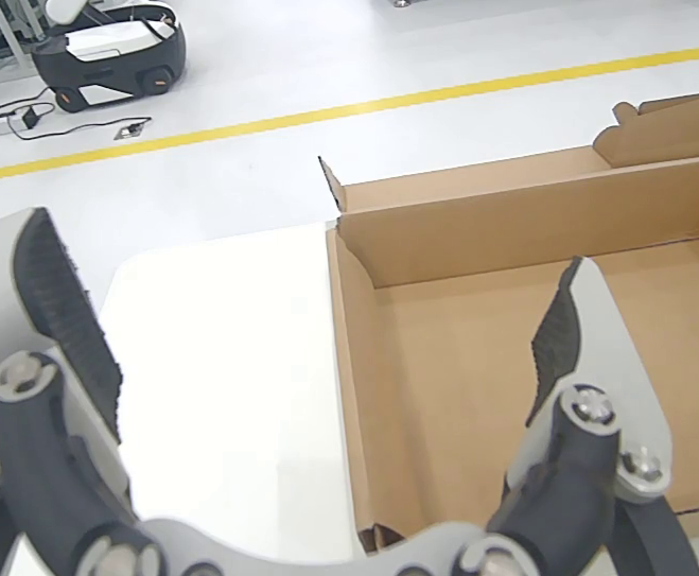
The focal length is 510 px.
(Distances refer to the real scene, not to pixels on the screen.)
Operator: For the log: distance between the spot at (255, 390) and the spot at (275, 121)?
Robot: 1.82 m.
Operator: What's the 3D distance the spot at (41, 135) to the spot at (111, 19)?
Robot: 0.67 m.
Operator: Tell me the distance from the camera to the spot at (198, 290).
Robot: 0.45 m.
Operator: Find the distance between the spot at (275, 121) and the camera.
Robot: 2.01 m.
Operator: Range to the spot at (41, 135)?
Robot: 2.23 m.
Operator: Depth reading at the spot at (111, 19)?
Robot: 2.27 m.
Operator: For this photo, is the spot at (505, 52) or the spot at (155, 210) closer to the camera?
Robot: The spot at (155, 210).
Operator: distance from the spot at (505, 52) to the spot at (198, 290)?
Robot: 2.17 m.
